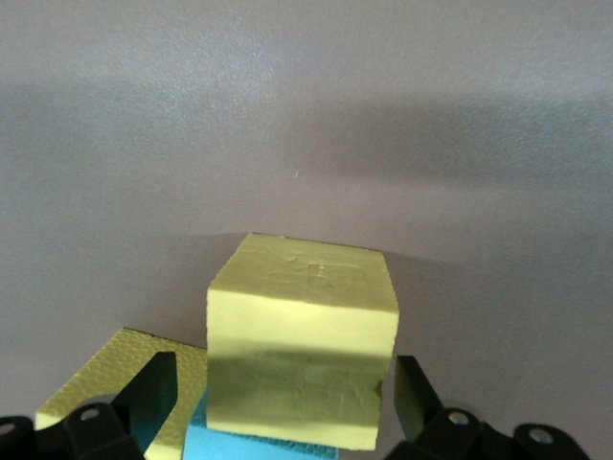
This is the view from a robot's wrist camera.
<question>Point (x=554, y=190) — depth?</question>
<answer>The camera is 15.8 centimeters from point (x=554, y=190).</answer>
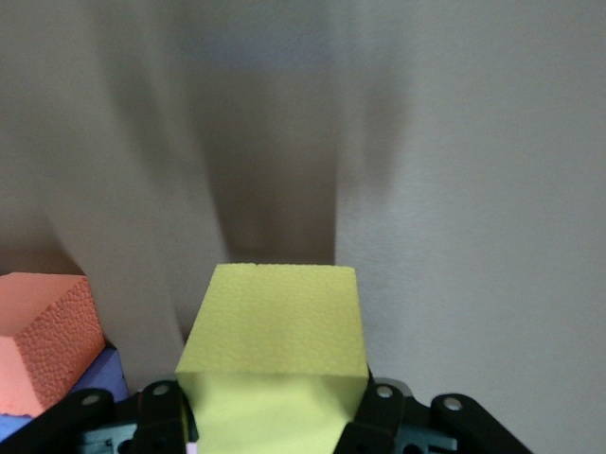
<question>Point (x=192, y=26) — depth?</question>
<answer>The camera is 16.7 centimeters from point (x=192, y=26).</answer>
